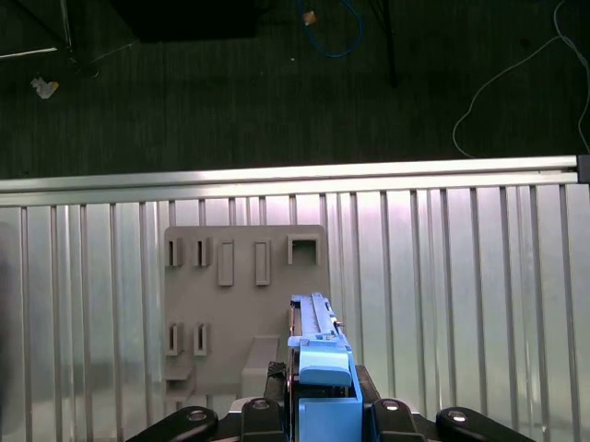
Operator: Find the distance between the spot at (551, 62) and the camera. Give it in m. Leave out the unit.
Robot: 1.33
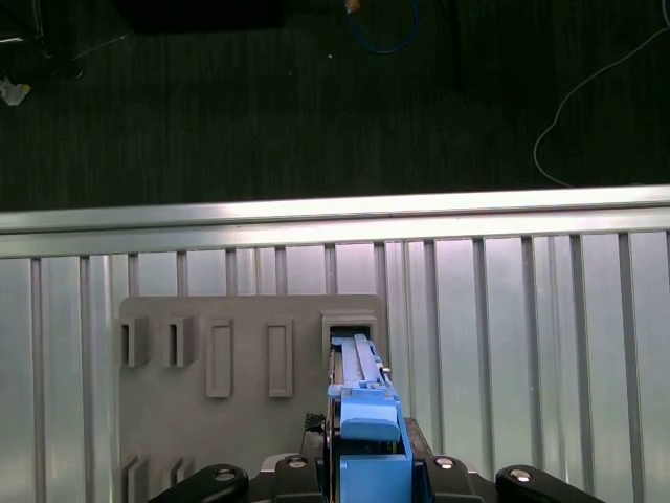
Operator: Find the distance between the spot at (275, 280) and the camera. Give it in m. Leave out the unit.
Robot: 0.33
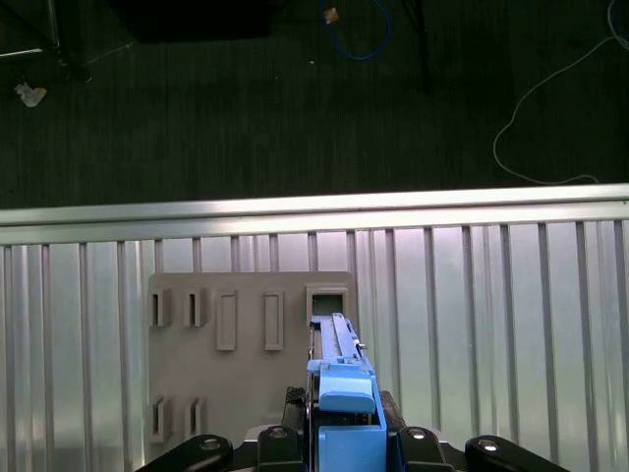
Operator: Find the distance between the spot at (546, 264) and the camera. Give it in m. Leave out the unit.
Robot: 0.40
